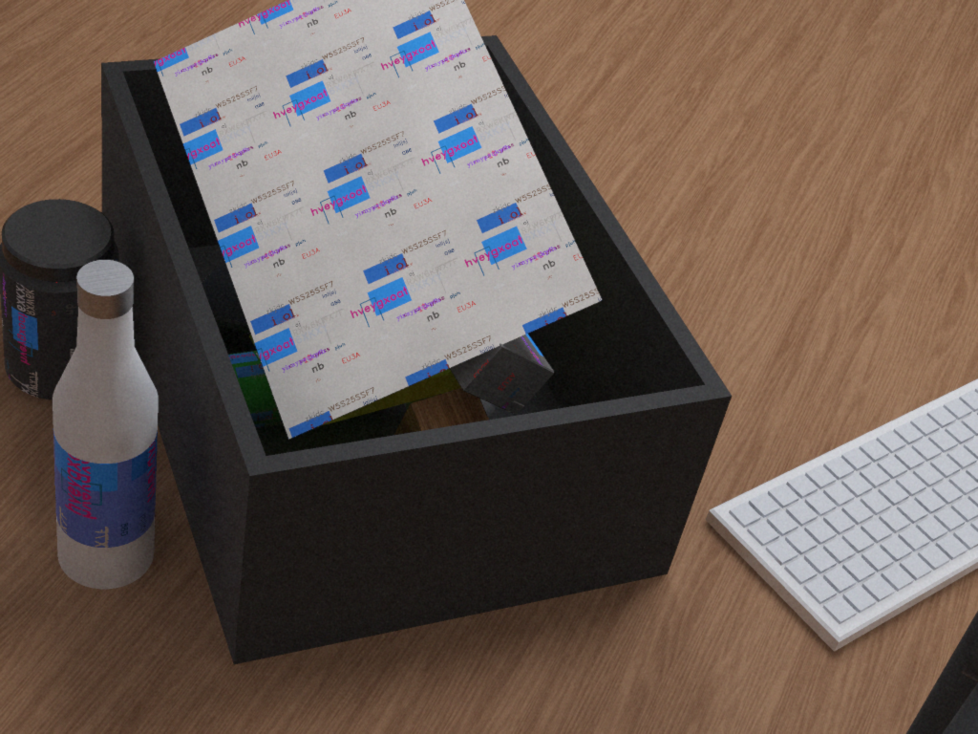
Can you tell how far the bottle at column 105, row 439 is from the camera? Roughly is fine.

928 millimetres

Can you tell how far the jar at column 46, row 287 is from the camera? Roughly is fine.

1054 millimetres

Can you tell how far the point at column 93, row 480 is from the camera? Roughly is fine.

951 millimetres

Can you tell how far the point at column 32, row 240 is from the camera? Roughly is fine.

1058 millimetres

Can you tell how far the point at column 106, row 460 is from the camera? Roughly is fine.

940 millimetres

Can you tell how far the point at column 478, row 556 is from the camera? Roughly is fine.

1007 millimetres

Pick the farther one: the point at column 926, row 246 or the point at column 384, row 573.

the point at column 926, row 246

